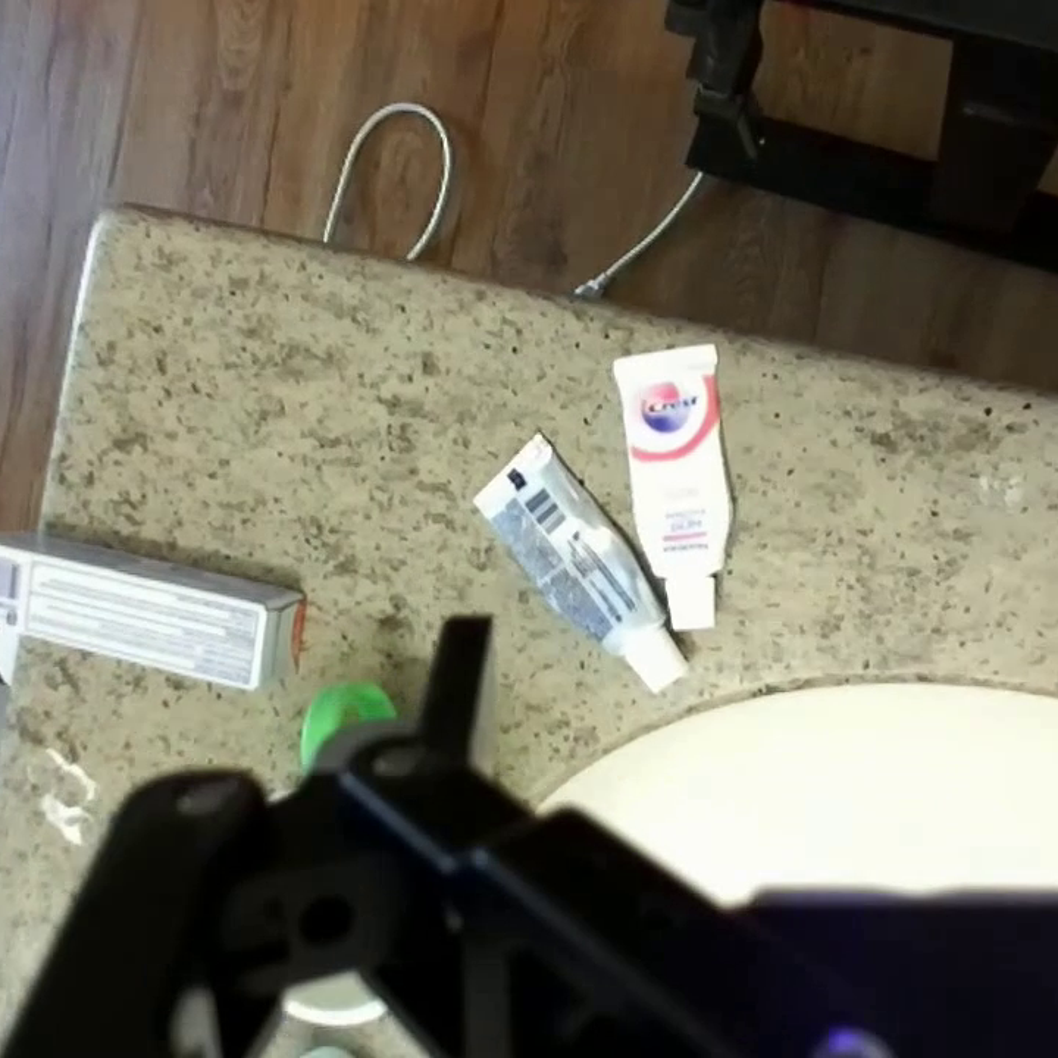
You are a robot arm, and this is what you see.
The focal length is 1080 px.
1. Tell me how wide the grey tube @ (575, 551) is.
Roughly 3.8 centimeters
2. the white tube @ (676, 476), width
Roughly 3.5 centimeters
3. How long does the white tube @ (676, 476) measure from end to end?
Roughly 10.1 centimeters
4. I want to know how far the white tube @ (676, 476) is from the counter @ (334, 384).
Roughly 14.2 centimeters
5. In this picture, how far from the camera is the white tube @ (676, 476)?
Roughly 38.5 centimeters
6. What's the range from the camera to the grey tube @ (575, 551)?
Roughly 39.8 centimeters
